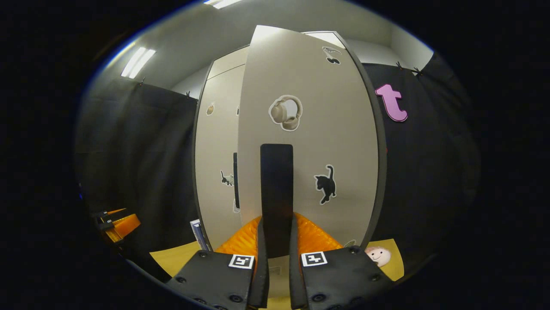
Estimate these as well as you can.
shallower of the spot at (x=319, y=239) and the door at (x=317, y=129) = spot at (x=319, y=239)
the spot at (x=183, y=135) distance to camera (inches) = 38.0
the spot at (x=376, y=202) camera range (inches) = 7.9
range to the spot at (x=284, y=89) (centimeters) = 17.0
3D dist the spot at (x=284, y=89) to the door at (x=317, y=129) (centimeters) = 7.8
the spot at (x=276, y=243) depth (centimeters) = 11.7
